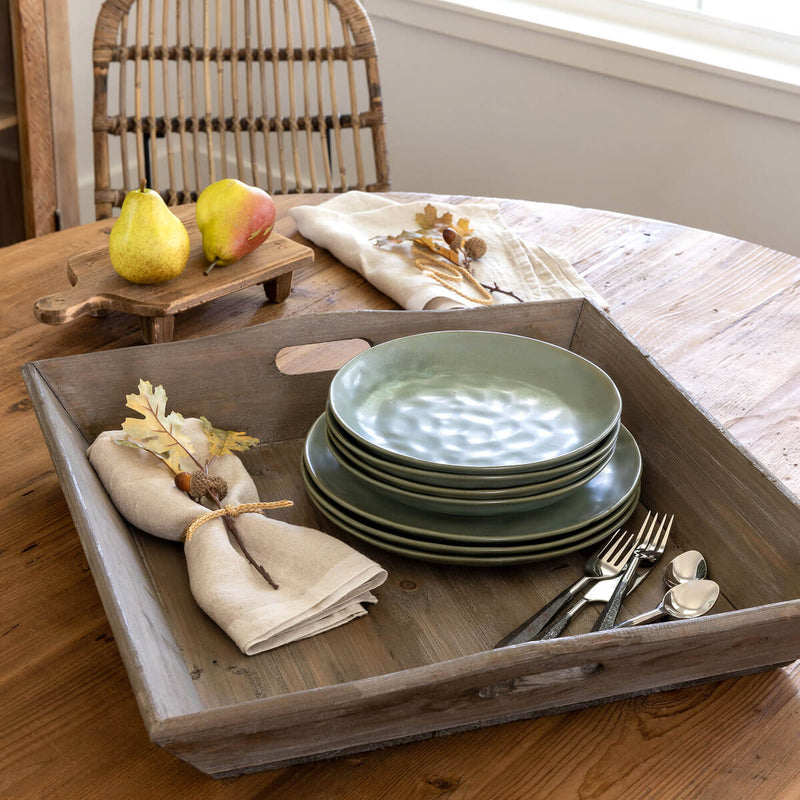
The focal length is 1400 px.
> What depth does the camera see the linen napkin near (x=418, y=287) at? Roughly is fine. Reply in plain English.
The estimated depth of the linen napkin near (x=418, y=287) from the camera is 149 centimetres.
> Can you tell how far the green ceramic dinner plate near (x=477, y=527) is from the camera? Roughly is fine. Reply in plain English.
In this image, the depth of the green ceramic dinner plate near (x=477, y=527) is roughly 108 centimetres.
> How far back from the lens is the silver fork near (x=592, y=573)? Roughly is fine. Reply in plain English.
The camera sees the silver fork near (x=592, y=573) at a depth of 108 centimetres.
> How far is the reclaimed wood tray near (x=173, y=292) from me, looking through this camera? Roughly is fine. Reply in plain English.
From where the picture was taken, the reclaimed wood tray near (x=173, y=292) is about 139 centimetres away.
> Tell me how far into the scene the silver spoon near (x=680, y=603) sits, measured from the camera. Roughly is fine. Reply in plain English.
Looking through the camera, the silver spoon near (x=680, y=603) is about 104 centimetres away.
